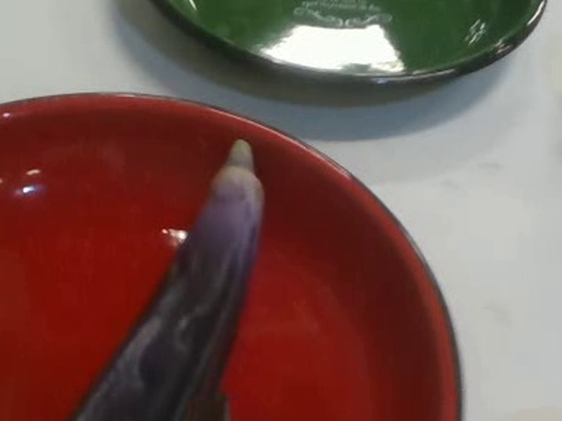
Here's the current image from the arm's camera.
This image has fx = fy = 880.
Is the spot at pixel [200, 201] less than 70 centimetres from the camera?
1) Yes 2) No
1
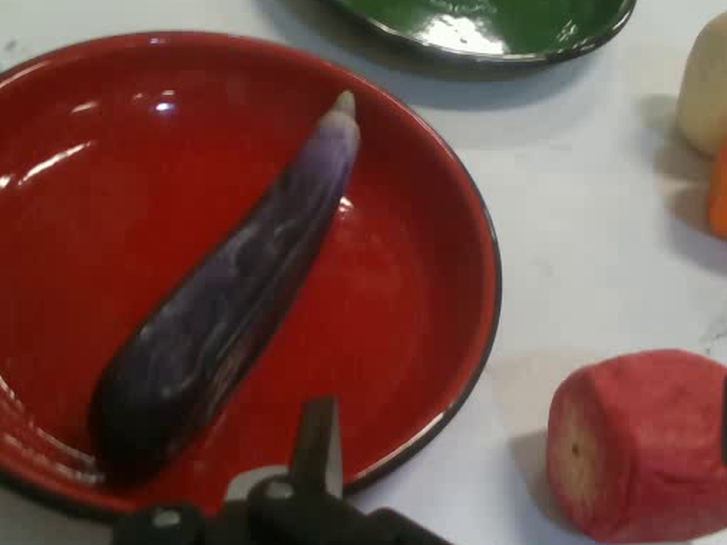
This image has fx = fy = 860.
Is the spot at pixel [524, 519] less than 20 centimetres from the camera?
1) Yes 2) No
2
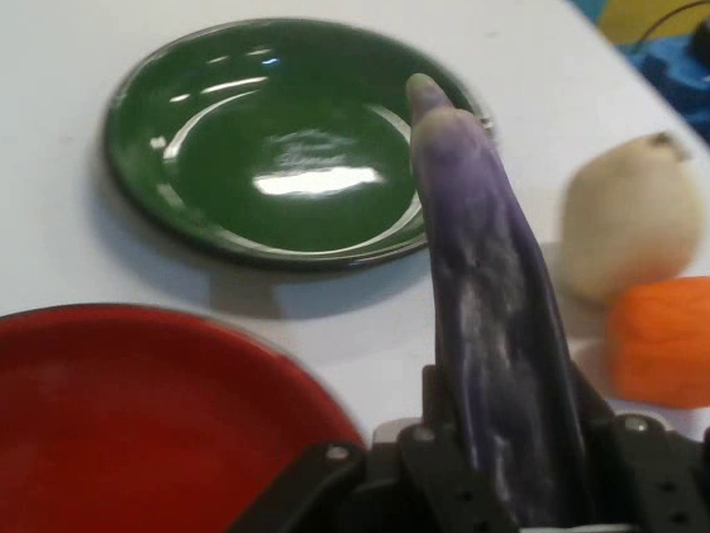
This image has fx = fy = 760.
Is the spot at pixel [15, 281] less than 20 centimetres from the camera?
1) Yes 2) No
2
